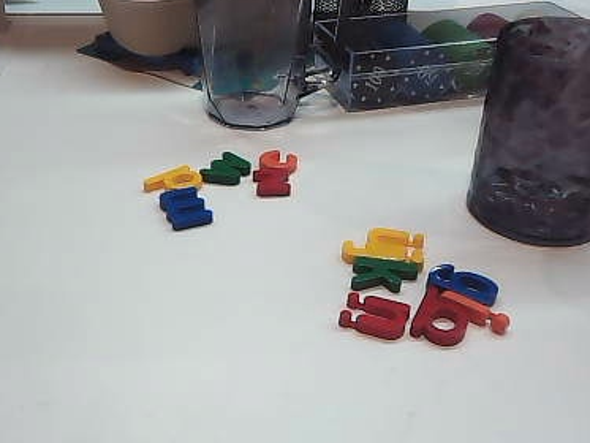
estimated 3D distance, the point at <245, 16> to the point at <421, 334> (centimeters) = 23
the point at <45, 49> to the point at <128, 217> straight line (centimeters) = 28
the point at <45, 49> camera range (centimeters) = 60
